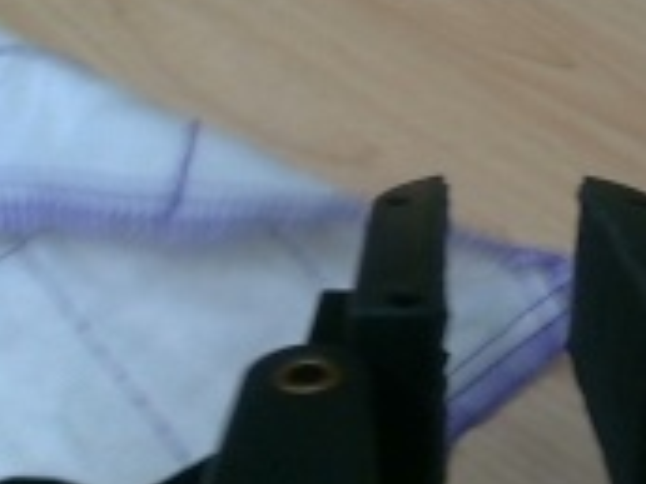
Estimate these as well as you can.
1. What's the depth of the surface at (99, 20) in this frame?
228 mm
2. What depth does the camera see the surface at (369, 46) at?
225 mm
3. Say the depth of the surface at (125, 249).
191 mm
